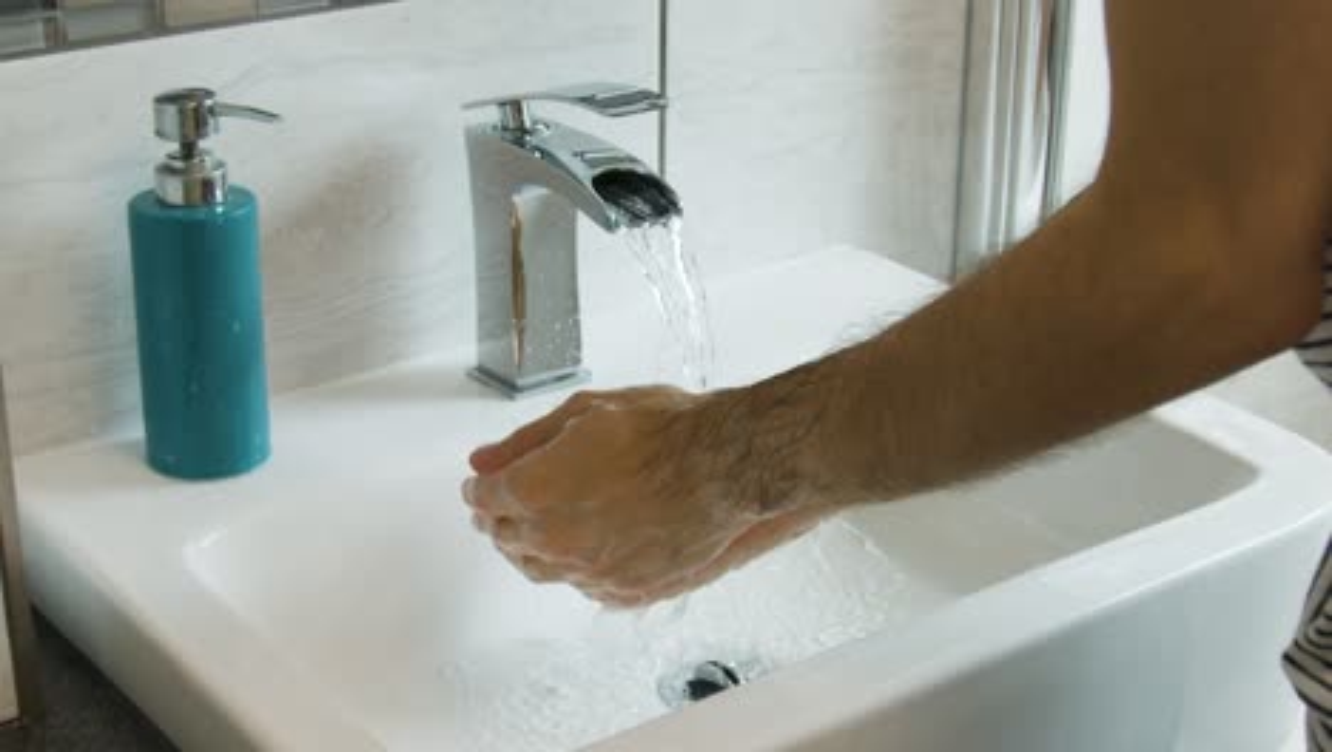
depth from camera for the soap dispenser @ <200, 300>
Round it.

168 centimeters

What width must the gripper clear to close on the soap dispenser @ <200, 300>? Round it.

6 centimeters

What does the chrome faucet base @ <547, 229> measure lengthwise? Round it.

16 centimeters

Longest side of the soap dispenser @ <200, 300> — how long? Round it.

18 centimeters

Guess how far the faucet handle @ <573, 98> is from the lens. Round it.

174 centimeters

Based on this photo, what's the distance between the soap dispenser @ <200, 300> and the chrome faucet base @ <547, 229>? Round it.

21 centimeters

